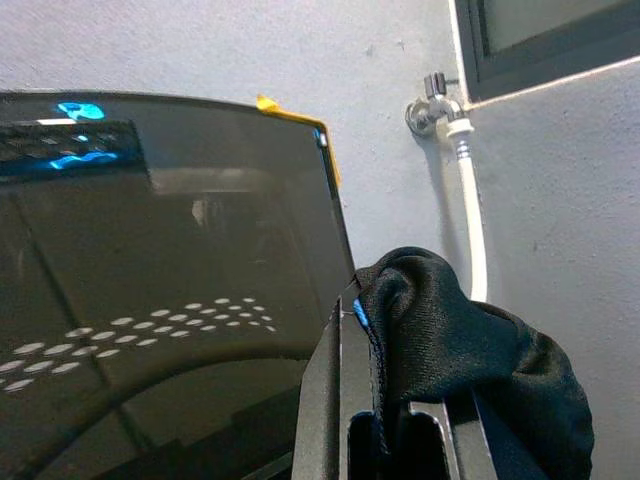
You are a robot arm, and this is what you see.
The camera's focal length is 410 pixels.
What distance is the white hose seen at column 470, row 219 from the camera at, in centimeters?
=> Maybe 51.3cm.
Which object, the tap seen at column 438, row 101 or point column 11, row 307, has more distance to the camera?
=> The more distant is the tap seen at column 438, row 101.
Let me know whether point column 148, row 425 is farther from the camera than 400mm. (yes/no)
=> No
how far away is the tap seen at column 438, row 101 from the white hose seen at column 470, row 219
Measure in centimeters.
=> Best guess: 16.7cm.
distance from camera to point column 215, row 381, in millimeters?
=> 281mm.
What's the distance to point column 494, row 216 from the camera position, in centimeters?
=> I'd say 61.8cm.
